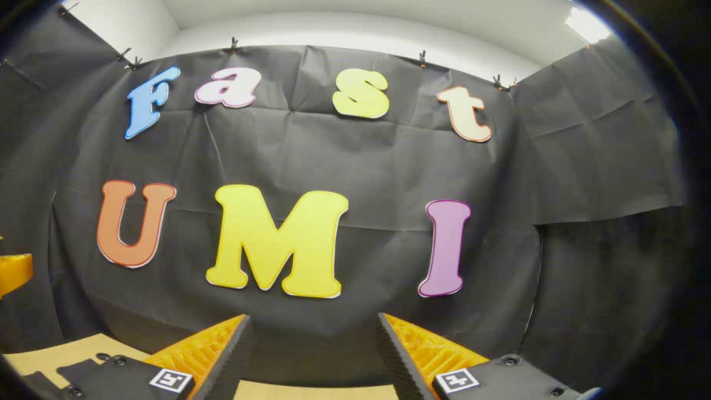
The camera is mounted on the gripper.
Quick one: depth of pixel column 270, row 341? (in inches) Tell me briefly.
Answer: The camera is 19.3 inches from pixel column 270, row 341.
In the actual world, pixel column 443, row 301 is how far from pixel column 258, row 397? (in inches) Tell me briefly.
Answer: My estimate is 22.8 inches.
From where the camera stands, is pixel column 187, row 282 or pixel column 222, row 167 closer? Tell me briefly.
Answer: It looks like pixel column 187, row 282 is nearer.
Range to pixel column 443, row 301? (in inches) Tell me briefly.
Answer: Pixel column 443, row 301 sits about 23.7 inches away.
